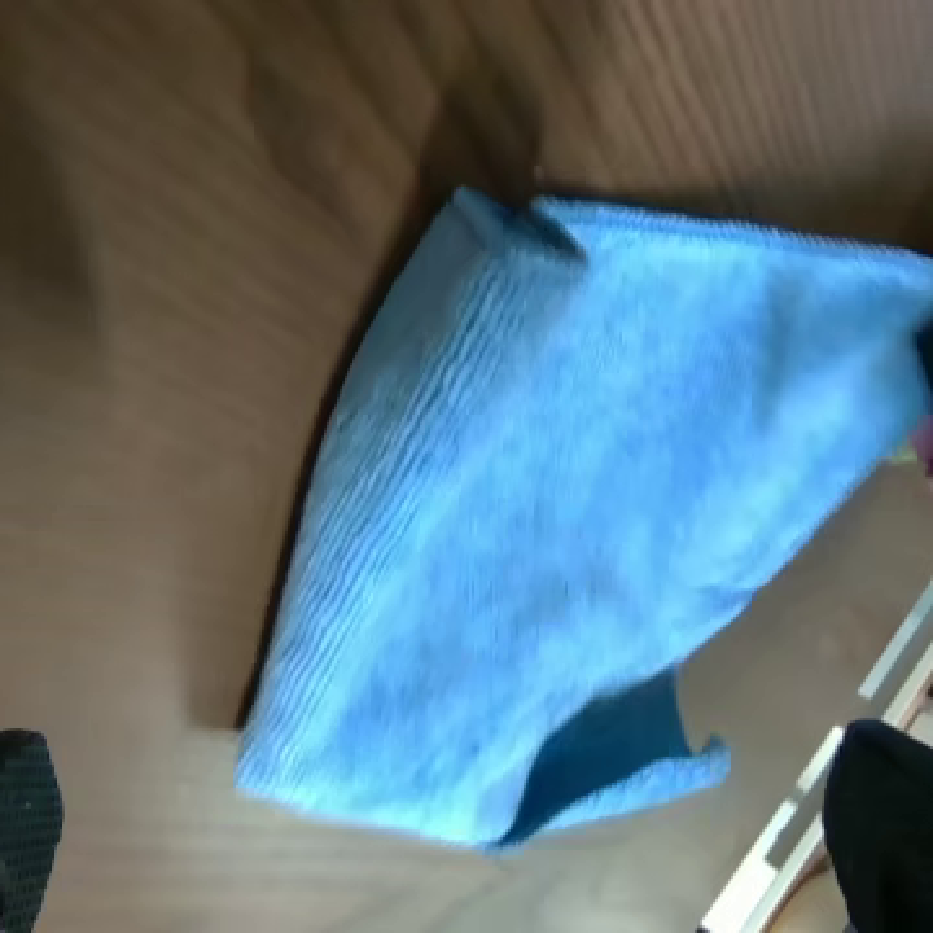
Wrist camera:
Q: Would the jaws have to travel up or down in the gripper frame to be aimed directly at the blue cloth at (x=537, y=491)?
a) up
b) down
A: b)
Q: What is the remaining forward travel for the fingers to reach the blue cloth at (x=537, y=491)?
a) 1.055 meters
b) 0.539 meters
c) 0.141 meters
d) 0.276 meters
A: c)
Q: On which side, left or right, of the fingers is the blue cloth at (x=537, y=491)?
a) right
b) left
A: a)
